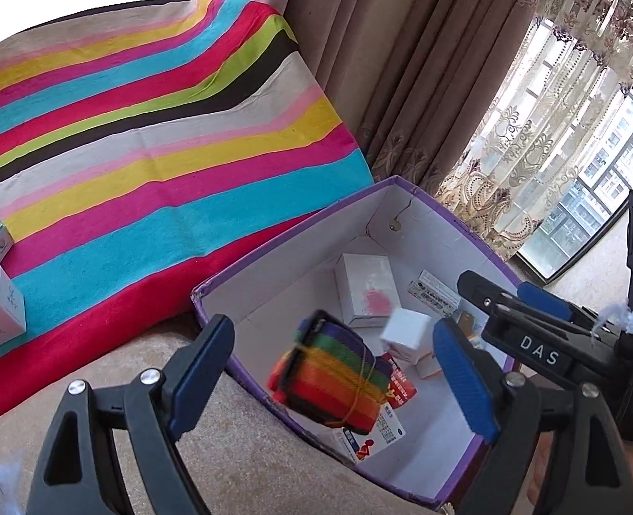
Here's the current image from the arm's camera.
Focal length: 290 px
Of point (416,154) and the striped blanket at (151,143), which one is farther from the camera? Point (416,154).
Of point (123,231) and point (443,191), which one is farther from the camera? Point (443,191).
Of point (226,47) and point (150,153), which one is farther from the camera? Point (226,47).
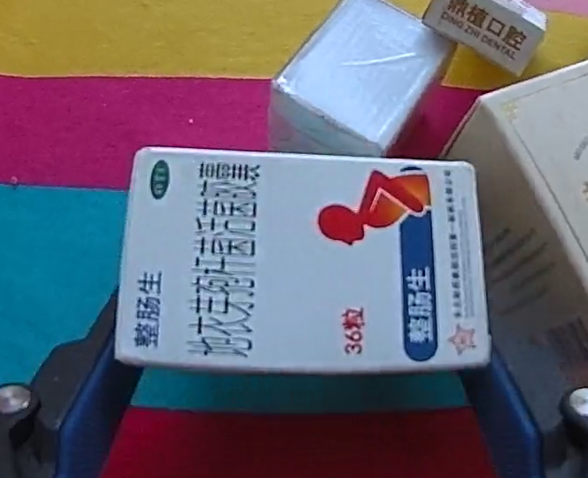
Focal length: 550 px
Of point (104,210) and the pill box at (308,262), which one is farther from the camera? Point (104,210).
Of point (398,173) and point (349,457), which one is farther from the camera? Point (349,457).
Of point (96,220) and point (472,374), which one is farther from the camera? Point (96,220).
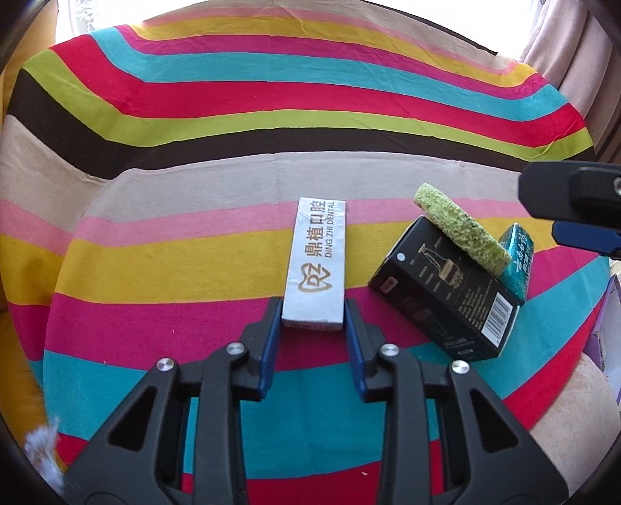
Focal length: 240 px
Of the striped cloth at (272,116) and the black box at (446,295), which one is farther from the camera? The striped cloth.
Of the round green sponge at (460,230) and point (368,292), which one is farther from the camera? Point (368,292).
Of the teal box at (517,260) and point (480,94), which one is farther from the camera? Point (480,94).
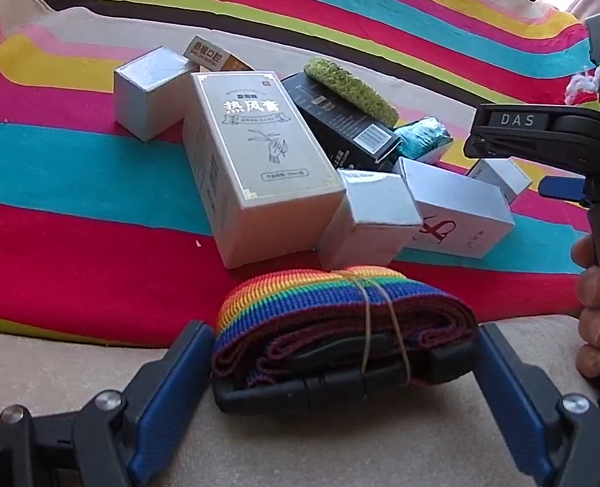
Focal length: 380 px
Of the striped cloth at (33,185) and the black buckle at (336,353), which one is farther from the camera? The striped cloth.
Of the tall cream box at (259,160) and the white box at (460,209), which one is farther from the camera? The white box.
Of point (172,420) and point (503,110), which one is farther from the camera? Point (503,110).
